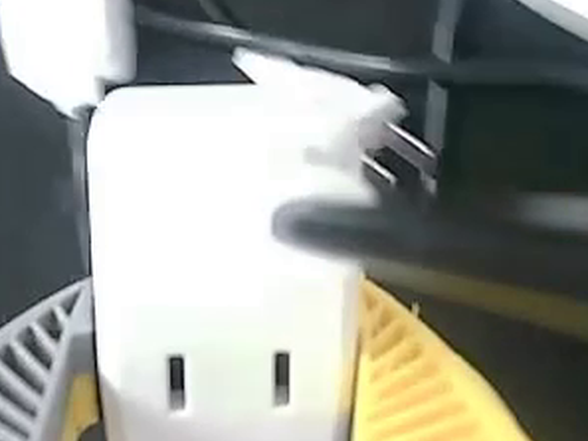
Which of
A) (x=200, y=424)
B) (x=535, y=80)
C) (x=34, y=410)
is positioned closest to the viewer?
(x=34, y=410)

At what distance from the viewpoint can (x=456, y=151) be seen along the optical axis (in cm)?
23.5

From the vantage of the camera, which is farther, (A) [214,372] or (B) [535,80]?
(B) [535,80]

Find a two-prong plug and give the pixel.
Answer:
(329, 101)

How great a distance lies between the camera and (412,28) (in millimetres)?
238

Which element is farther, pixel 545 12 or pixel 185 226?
pixel 545 12

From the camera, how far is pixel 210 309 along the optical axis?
116 millimetres

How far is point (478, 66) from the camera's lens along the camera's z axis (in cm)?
23.2

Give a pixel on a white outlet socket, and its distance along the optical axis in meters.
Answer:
[208,388], 0.119 meters

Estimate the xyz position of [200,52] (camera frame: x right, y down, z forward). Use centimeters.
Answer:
(-2.7, -4.9, 25.8)

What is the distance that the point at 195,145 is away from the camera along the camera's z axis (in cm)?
11.2

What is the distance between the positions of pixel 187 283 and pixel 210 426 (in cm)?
2.0

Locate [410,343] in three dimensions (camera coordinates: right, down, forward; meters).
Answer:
(0.015, 0.016, 0.122)

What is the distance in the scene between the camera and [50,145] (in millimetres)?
266

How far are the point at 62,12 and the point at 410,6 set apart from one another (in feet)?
0.312

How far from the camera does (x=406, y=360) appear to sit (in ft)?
0.393

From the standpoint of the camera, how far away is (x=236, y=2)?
0.837ft

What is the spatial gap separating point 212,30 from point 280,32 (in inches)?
0.82

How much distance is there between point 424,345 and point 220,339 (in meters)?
0.027
